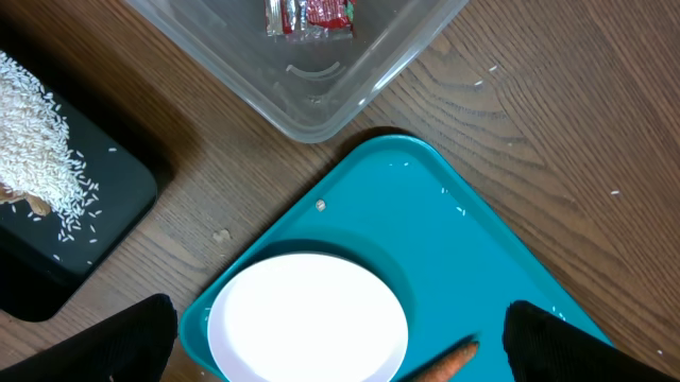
fingertip-to-black tray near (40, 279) distance (centimeters) = 35
